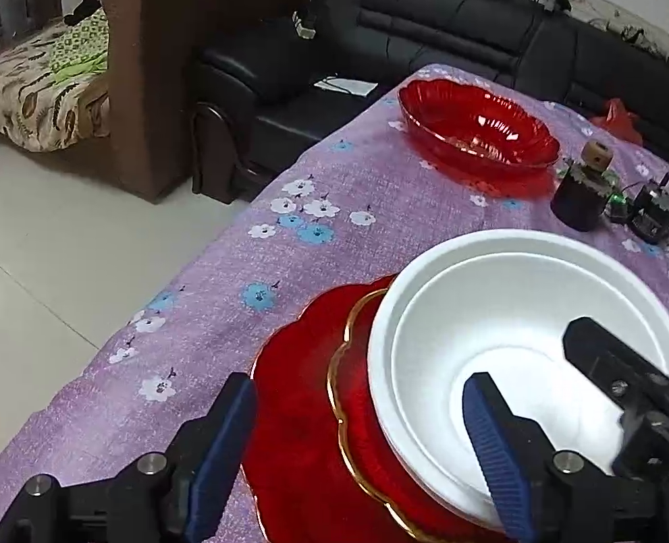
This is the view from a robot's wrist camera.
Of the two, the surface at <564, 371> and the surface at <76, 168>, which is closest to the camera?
The surface at <564, 371>.

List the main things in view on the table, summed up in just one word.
Tableware

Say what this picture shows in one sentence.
A gripper is held over a white bowl resting on red, gold-rimmed plates on a table with a purple flowered cloth, with a black sofa behind.

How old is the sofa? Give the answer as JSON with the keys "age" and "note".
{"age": null, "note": "The photo can't show how old the sofa is."}

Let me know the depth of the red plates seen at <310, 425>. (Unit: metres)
About 0.222 metres.

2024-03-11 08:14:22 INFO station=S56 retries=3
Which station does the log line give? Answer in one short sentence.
The station is S56.

